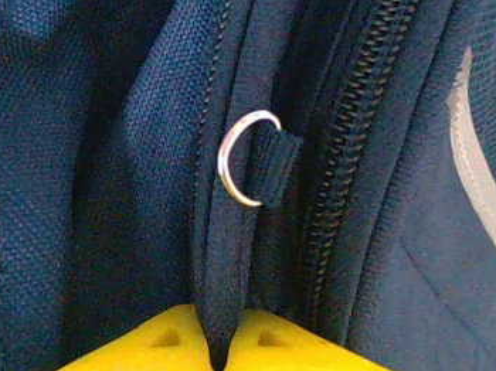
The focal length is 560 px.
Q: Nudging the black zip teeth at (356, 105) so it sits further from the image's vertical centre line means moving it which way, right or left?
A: Right.
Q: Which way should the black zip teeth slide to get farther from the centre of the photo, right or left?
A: Right.
